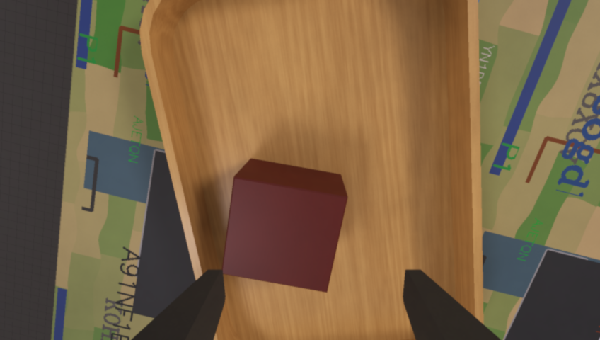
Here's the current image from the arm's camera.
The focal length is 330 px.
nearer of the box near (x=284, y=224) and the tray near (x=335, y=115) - the box
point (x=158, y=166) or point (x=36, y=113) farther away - point (x=36, y=113)
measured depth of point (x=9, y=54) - 828 millimetres
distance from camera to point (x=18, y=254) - 961 millimetres
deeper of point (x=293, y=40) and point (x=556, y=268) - point (x=556, y=268)
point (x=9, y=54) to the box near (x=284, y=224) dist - 1007 millimetres
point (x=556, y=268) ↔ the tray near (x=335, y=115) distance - 204 millimetres
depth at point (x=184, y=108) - 231 millimetres
